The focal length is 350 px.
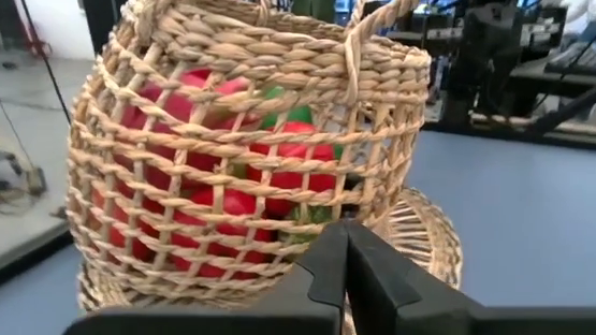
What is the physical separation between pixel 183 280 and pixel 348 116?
0.168m

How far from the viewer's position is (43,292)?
12.36 inches

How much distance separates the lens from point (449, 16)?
0.516m

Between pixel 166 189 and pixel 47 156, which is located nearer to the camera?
pixel 166 189

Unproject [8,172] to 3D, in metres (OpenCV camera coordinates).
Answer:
(-1.837, 0.033, 2.260)

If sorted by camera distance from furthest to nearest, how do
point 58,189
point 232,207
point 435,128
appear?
point 58,189
point 435,128
point 232,207

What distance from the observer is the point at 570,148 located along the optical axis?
24.45 inches

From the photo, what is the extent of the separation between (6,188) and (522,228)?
2.631 m

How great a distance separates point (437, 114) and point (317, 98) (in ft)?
1.855

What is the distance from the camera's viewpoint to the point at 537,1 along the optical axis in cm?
49.0

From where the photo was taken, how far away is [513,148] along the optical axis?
0.625m

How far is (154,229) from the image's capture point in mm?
253

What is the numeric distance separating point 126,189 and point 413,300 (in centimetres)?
24.2

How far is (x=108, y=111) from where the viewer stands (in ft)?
0.856

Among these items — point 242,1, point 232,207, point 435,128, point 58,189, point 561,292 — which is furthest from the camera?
point 58,189

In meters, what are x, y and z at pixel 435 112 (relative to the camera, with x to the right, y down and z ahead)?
(0.288, -0.116, 0.720)

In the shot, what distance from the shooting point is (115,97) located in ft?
0.815

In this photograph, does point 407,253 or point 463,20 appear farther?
point 463,20

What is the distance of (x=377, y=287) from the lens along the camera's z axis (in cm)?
6.8

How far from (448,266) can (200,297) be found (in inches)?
9.05

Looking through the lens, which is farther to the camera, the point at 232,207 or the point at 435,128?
the point at 435,128

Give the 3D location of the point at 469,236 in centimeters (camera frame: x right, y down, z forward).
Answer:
(19.6, 7.9, 38.5)

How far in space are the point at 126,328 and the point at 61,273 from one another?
0.379 meters
